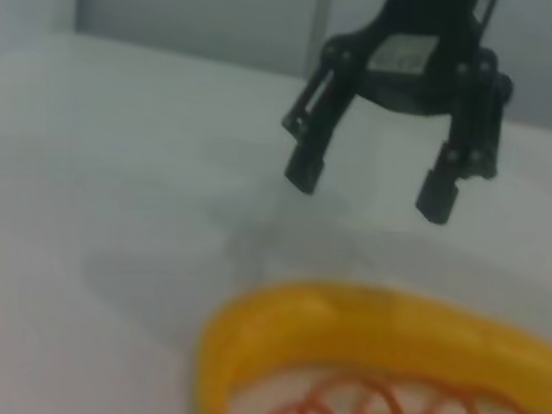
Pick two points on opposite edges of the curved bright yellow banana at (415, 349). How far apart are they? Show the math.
True span ≈ 17.1 cm
Endpoints: (197, 360), (547, 343)
Span in the image = sqrt((547 - 197)^2 + (360 - 343)^2) = 350 px
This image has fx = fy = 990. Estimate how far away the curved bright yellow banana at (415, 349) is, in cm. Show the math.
Distance from the camera = focal length * true span / span in the image = 990 * 17.1 / 350 = 48.4 cm
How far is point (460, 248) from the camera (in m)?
0.631
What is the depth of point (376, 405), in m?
0.408
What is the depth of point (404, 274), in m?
0.591
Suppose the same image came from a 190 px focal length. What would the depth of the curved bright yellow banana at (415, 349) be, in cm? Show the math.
Distance from the camera = focal length * true span / span in the image = 190 * 17.1 / 350 = 9.3 cm
